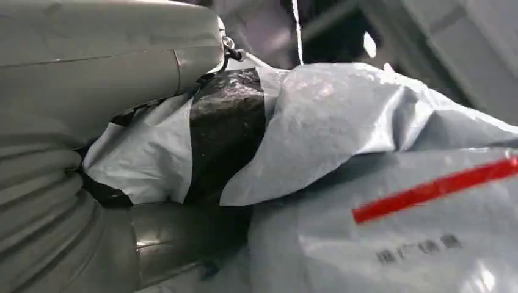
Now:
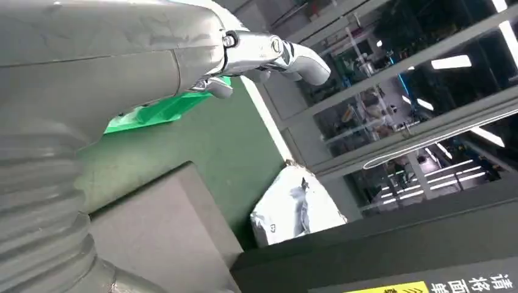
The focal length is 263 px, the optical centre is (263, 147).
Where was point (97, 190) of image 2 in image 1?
out of view
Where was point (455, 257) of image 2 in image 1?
out of view
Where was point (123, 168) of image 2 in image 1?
out of view
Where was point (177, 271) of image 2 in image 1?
out of view
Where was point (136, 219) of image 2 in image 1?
out of view
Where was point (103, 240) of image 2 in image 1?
out of view
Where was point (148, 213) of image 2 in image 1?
out of view
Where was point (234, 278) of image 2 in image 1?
out of view
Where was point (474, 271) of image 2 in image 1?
out of view
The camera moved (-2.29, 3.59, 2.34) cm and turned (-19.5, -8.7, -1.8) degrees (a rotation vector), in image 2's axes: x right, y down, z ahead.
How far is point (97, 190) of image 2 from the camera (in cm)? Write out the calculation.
Match in image 1: out of view, so can't triangulate
Depth ≈ 23.1 cm
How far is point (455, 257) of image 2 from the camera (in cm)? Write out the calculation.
Match in image 1: out of view, so can't triangulate
Depth ≈ 20.1 cm
